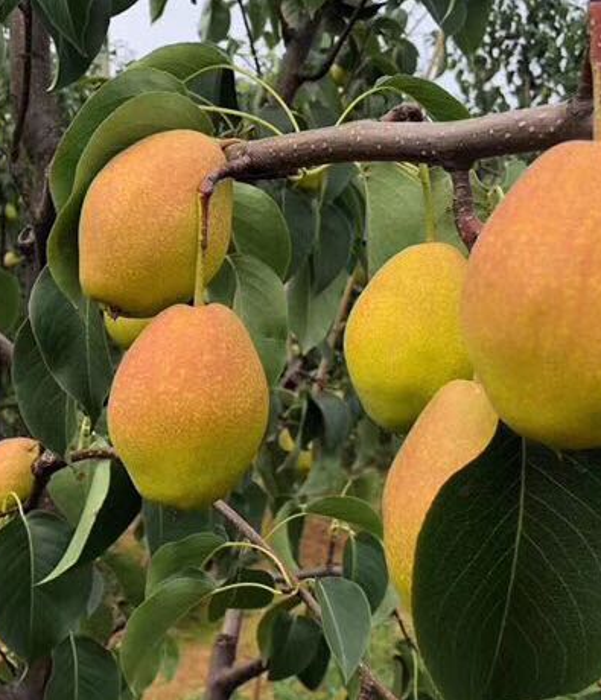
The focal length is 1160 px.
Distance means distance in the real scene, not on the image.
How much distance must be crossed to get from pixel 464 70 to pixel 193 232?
4677 millimetres

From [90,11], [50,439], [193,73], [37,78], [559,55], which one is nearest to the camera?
[193,73]

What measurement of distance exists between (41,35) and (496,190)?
2.61 ft

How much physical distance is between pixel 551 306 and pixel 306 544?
4.25 metres

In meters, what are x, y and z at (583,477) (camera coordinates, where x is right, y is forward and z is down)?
(0.08, 0.34, 0.04)

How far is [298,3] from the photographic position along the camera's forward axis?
1680mm

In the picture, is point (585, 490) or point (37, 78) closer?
point (585, 490)

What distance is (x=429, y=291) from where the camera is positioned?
408 millimetres

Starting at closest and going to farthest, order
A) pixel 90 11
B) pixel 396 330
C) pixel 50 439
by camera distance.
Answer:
pixel 396 330, pixel 50 439, pixel 90 11

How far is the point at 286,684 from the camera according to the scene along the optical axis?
11.1ft

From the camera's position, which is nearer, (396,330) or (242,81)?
(396,330)

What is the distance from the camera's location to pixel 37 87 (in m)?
1.16

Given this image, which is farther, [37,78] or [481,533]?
[37,78]

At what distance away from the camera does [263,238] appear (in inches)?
23.6

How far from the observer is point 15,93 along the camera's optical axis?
1123 mm

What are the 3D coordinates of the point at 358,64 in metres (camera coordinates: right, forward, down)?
(0.09, 1.87, -0.46)

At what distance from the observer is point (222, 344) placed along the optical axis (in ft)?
1.42

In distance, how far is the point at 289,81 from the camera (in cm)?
143

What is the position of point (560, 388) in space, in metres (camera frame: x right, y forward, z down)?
(0.06, 0.28, 0.01)

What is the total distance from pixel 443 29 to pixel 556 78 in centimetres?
360

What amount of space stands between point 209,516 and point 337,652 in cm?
20

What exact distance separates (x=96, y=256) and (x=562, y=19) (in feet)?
15.7

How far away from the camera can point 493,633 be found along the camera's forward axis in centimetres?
35
